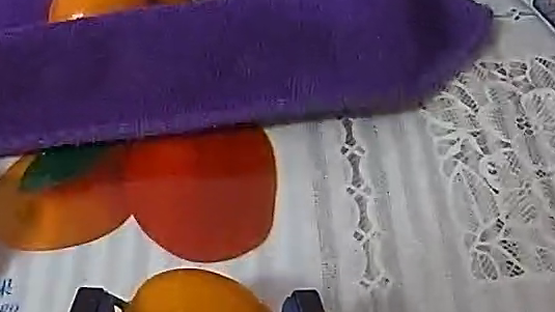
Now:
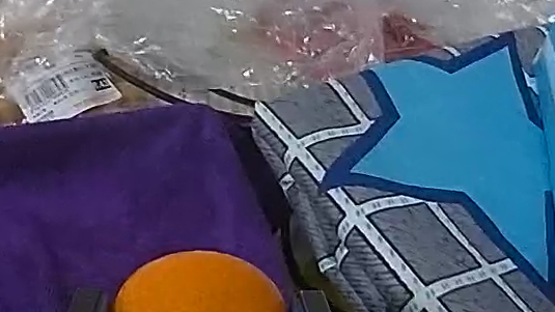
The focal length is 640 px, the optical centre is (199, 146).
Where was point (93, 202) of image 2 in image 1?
out of view
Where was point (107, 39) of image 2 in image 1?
out of view
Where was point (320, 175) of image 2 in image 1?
out of view
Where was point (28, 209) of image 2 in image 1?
out of view
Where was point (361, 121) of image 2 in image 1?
out of view
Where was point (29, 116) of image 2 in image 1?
out of view
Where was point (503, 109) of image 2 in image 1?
out of view
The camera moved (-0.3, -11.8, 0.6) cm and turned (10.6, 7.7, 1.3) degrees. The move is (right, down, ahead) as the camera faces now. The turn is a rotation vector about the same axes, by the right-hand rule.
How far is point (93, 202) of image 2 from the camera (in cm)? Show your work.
In image 1: out of view, so can't triangulate
Depth by eye ≈ 31.3 cm
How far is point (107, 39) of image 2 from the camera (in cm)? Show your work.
In image 1: out of view, so can't triangulate
Depth by eye ≈ 35.9 cm
